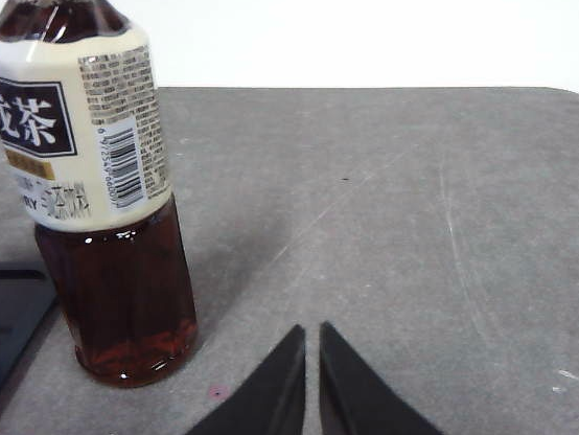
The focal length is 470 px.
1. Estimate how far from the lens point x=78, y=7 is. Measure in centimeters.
Roughly 17.0 centimeters.
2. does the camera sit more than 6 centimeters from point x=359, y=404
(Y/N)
Y
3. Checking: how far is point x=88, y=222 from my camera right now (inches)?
7.7 inches or so.
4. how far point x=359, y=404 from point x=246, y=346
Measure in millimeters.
They're about 202 millimeters apart.
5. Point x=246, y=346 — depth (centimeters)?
27.4 centimeters, roughly.
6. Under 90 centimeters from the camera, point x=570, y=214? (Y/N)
Y
